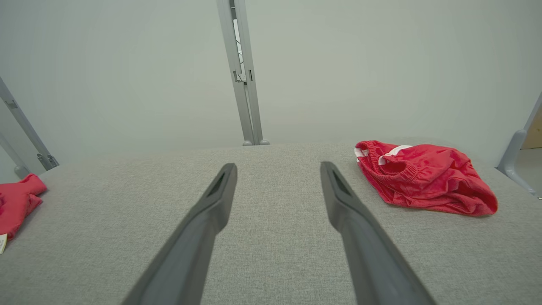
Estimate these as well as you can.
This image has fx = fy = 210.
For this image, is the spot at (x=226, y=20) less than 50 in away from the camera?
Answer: Yes
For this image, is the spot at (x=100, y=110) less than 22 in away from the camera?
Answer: No
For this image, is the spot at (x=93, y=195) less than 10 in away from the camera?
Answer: No
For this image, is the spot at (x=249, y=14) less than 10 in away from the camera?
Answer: No
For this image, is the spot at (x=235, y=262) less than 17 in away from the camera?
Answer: Yes
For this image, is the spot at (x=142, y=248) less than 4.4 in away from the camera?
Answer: No
